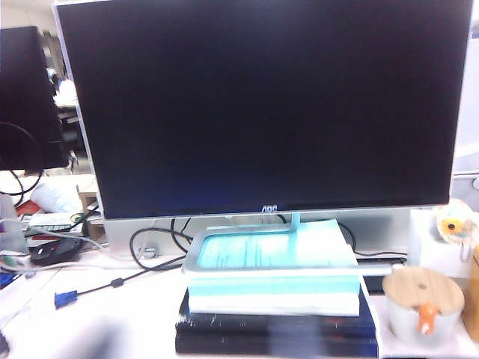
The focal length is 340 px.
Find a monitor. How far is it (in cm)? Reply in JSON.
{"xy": [262, 105], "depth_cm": 47.1}
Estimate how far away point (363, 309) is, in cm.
49.8
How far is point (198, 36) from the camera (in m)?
0.442
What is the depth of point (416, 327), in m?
0.461
